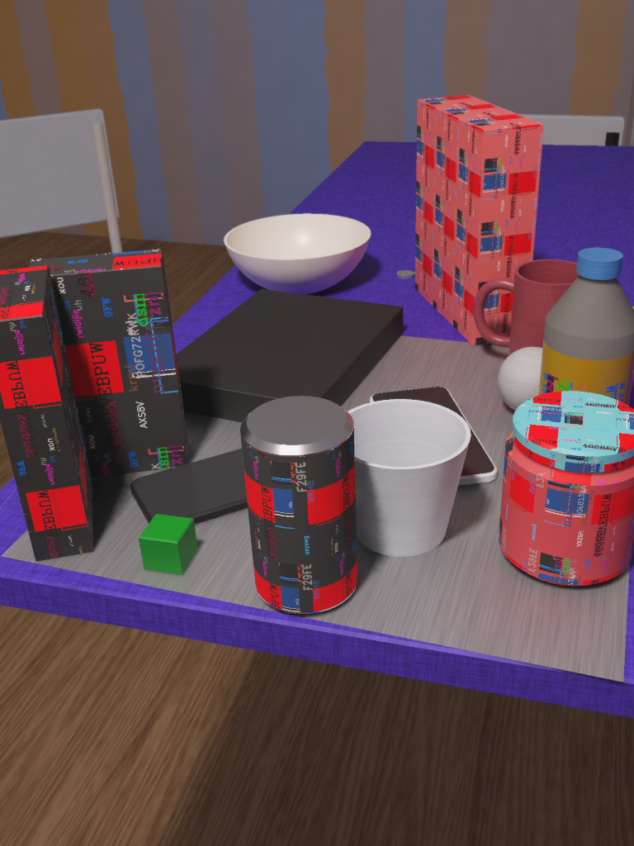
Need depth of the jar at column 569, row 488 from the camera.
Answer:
516 mm.
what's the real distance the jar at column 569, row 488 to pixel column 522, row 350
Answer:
238 mm.
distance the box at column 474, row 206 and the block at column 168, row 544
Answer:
441 mm.
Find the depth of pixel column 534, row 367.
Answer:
715 mm.
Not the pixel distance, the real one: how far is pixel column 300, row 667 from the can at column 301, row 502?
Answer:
1266 mm.
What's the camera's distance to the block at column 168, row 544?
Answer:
572 mm.
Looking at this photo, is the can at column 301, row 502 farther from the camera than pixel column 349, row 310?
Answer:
No.
